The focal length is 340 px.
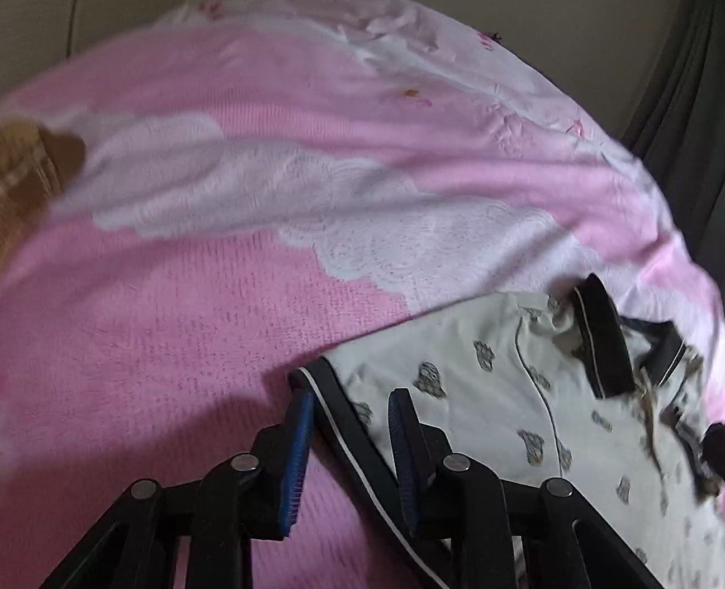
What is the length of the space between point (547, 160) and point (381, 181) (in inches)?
11.04

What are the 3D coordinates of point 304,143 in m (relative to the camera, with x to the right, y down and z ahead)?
(-0.044, -0.117, 0.245)

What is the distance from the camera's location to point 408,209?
22.0cm

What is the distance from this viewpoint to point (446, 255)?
0.705ft

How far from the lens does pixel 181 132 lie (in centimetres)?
21.6

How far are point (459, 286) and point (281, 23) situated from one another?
0.491m

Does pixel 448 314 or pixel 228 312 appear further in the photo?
pixel 448 314

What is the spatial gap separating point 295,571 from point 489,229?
23.4 centimetres

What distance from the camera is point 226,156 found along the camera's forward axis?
0.215 m

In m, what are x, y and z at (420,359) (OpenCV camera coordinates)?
(0.030, 0.033, 0.174)

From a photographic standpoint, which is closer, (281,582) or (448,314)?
(281,582)

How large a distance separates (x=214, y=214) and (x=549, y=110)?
61.8 centimetres

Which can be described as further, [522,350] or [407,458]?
[522,350]

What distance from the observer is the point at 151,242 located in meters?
0.150

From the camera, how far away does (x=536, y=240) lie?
0.822 feet

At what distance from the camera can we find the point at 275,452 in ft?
0.269

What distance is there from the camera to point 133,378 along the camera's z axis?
106mm

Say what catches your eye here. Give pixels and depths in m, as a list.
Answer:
- dark cuff (350, 436): 0.128 m
